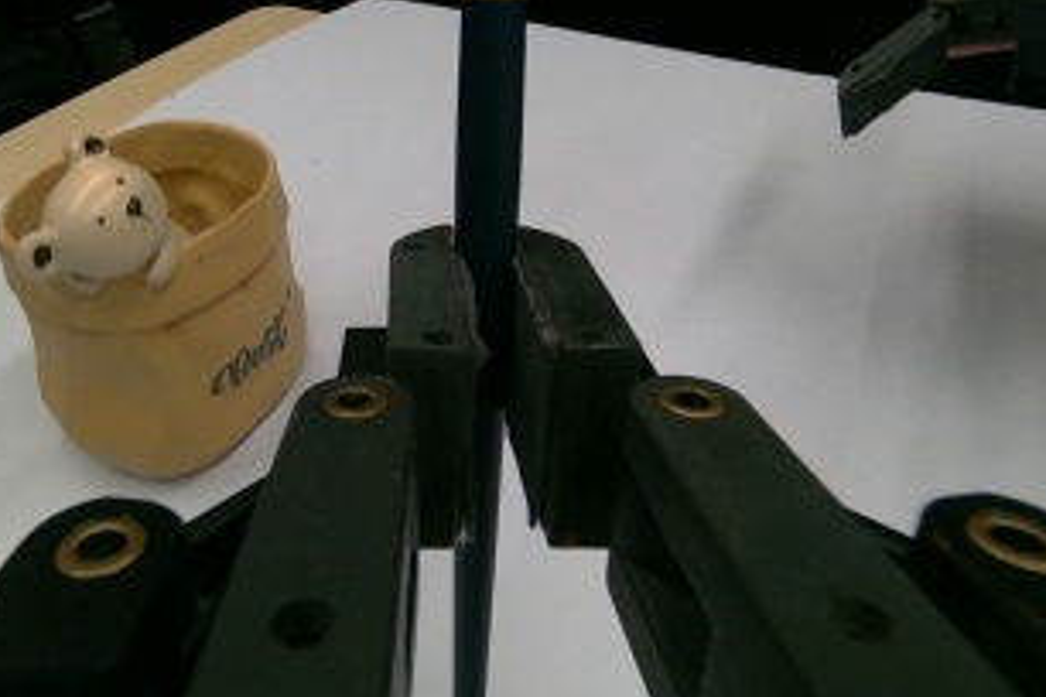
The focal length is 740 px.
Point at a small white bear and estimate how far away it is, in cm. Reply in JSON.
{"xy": [107, 234], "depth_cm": 16.1}
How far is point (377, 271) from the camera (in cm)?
29.8
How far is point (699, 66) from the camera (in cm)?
43.5
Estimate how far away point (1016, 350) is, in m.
0.256
